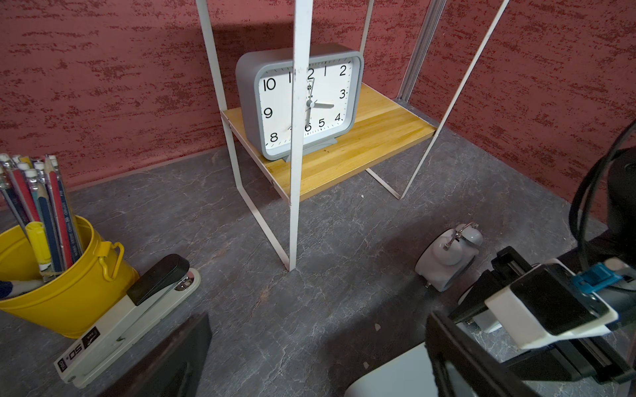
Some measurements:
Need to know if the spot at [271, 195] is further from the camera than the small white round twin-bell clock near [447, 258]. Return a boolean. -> True
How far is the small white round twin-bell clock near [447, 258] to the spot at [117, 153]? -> 61.9 cm.
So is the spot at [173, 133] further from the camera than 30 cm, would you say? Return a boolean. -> True
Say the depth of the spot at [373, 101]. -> 41.9 cm.
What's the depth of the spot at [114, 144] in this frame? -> 43.9 cm.
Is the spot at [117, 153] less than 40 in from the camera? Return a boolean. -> True
